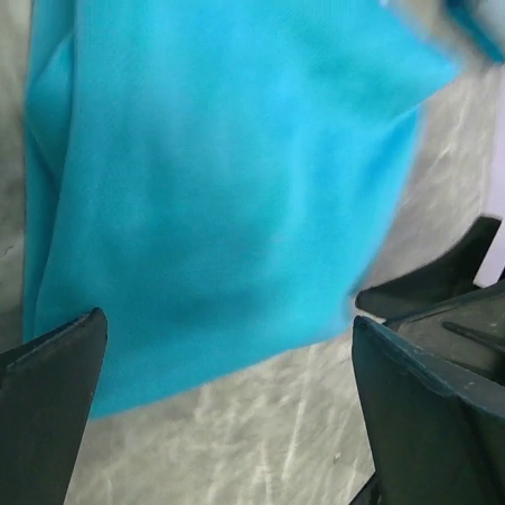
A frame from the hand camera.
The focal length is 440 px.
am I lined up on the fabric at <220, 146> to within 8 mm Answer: No
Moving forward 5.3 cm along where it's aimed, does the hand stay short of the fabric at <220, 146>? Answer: Yes
